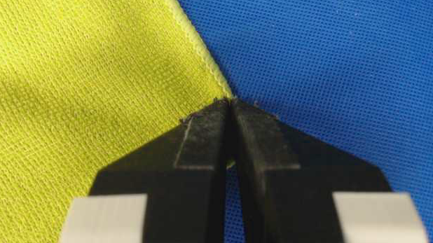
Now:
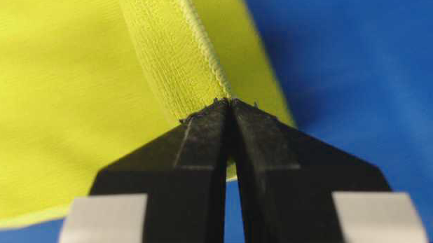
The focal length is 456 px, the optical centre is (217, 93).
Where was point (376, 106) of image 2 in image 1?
hidden
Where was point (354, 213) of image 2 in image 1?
on the gripper
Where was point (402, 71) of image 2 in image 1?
hidden
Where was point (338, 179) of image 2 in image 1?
on the gripper
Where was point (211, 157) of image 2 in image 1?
on the gripper
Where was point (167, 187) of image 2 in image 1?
on the gripper
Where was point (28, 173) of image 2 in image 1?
out of view
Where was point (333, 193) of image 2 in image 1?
on the gripper
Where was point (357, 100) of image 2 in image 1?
hidden
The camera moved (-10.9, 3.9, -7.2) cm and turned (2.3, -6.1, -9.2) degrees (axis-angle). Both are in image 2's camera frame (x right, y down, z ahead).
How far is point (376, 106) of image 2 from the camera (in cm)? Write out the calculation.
Match in image 1: hidden, so can't triangulate
Depth by eye ≈ 24.5 cm
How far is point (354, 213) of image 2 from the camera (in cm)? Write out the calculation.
Match in image 1: it moves with the camera, so can't triangulate
Depth by eye ≈ 7.7 cm
